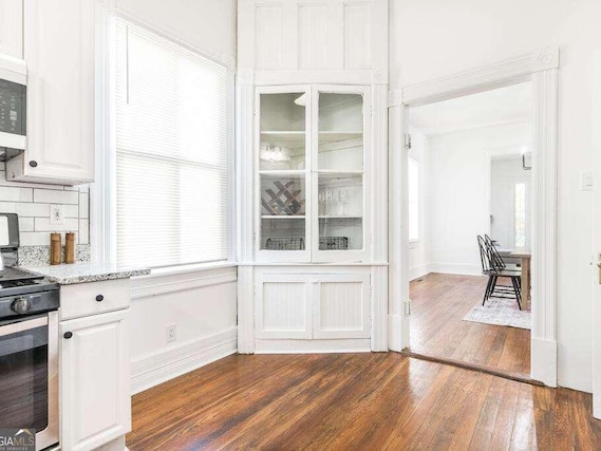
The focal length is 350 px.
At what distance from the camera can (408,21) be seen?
10.4 ft

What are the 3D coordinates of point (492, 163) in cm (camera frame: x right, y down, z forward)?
(476, -154, 858)

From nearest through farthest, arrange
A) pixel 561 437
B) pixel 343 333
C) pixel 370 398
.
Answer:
pixel 561 437
pixel 370 398
pixel 343 333

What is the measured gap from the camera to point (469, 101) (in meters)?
5.81

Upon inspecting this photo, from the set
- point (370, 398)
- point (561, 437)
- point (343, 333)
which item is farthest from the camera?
point (343, 333)

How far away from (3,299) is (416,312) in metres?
4.29

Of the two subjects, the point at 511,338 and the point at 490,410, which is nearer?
the point at 490,410

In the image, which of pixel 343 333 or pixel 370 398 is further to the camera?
pixel 343 333

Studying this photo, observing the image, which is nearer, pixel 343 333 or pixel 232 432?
pixel 232 432

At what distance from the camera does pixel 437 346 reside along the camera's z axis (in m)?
3.30

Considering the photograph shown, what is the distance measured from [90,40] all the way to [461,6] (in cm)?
280

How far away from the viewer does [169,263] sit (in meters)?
2.81

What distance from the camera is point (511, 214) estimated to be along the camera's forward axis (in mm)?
8329

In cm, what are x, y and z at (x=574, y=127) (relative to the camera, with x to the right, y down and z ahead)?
(191, -68, 240)

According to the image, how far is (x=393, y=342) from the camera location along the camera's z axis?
3.22 m

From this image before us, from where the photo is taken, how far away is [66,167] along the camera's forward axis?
1931 millimetres

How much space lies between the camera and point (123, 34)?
2469 mm

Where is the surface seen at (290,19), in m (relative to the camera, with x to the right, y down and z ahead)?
(-0.09, -1.91, 3.24)

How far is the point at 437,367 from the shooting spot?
2.86 meters

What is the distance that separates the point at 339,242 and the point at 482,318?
2339 millimetres

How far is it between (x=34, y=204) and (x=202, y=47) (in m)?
1.82

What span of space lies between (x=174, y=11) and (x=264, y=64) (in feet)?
2.76

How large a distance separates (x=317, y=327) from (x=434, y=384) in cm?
107
